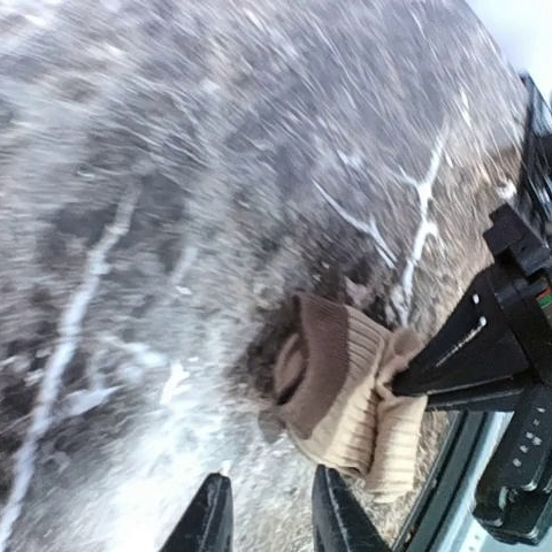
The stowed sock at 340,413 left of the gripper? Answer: No
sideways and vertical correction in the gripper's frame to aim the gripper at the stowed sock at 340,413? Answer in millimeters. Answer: right by 34, down by 46
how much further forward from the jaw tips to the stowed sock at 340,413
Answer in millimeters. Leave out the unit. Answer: 74
